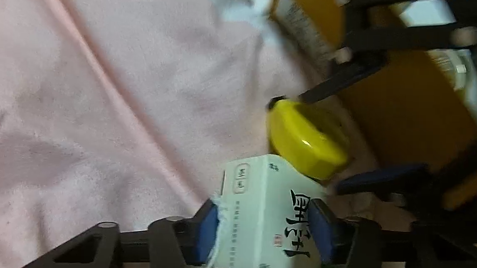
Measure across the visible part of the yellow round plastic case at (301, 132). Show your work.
Actual span ≈ 5.7 cm
Edge pixels: (268, 108), (347, 165)
Span in the image = √((347 - 268)² + (165 - 108)²) = 97 px
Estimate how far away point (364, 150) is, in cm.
21.9
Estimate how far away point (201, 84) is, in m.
0.169
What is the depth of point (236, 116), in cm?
17.7
